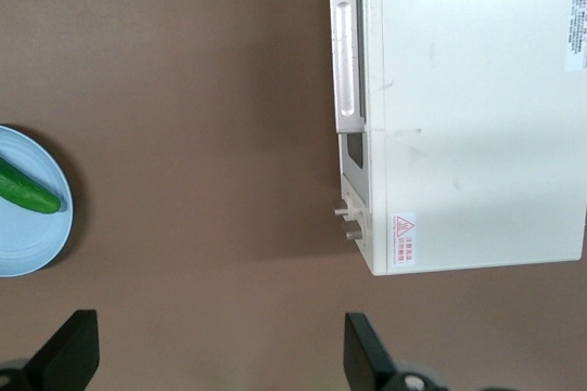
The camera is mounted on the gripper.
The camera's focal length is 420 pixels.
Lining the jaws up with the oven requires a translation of 20.2 centimetres right and 10.2 centimetres up.
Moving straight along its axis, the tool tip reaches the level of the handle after 23.4 centimetres.
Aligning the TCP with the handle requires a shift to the right.
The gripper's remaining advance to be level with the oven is 21.9 centimetres.
